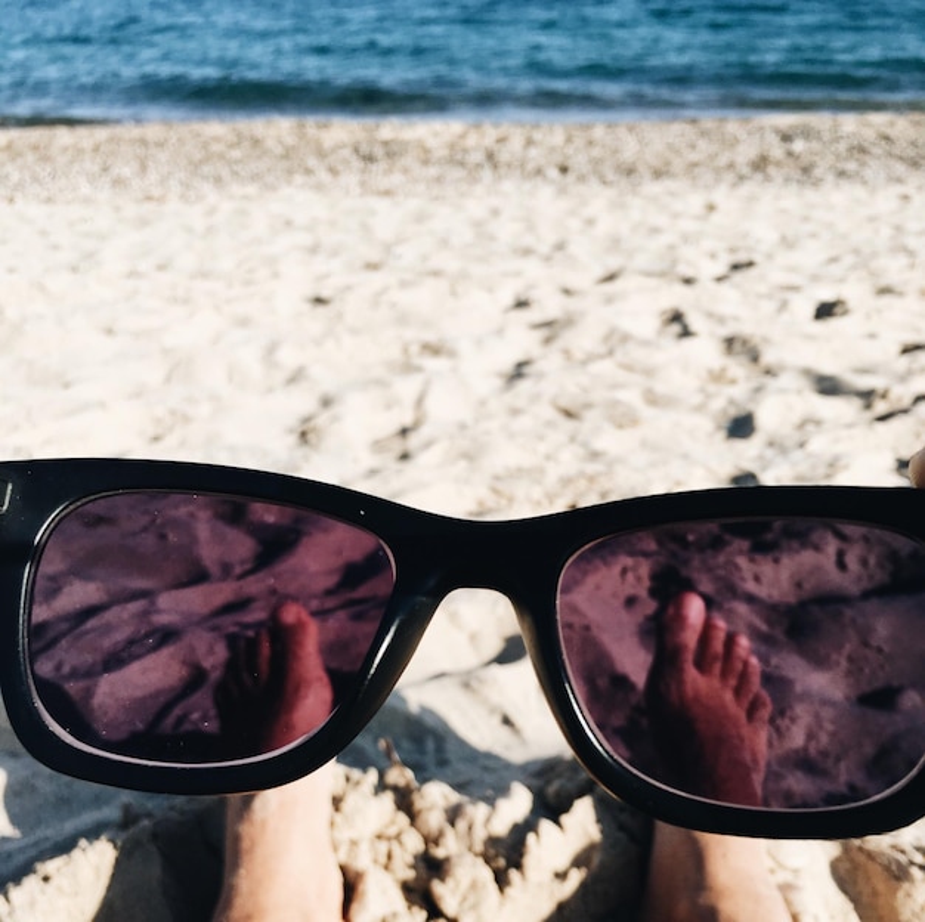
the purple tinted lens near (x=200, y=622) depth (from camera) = 18.5 centimeters.
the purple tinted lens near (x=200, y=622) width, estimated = 4.9 centimeters.
